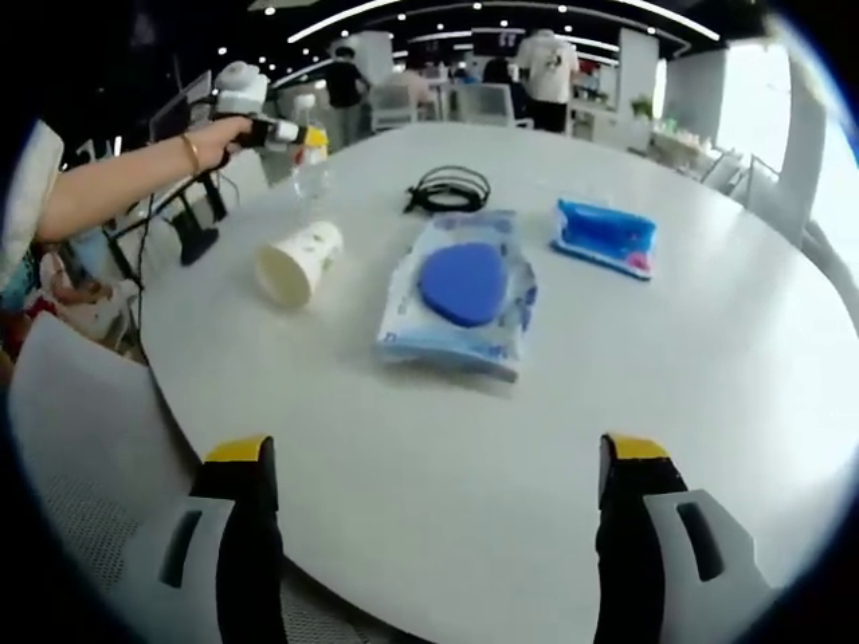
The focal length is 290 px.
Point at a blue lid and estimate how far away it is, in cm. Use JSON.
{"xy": [461, 289], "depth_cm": 24.4}
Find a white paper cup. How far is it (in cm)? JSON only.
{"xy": [298, 260], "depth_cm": 22.4}
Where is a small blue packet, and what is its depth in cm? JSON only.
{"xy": [604, 235], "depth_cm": 28.7}
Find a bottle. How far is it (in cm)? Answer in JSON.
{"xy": [308, 164], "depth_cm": 35.0}
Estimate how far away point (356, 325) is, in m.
0.241
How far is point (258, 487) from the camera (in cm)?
6.2
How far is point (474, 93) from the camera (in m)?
1.668
